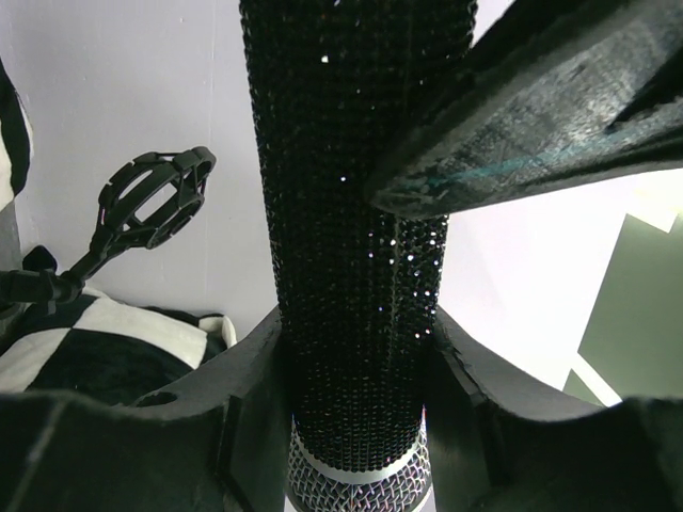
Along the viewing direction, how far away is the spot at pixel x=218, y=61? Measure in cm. 61cm
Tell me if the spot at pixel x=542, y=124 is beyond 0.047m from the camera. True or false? true
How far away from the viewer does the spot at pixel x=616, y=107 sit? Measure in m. 0.06m
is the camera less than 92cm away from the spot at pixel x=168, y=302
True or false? true
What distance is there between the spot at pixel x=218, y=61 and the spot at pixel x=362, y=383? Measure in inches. 24in
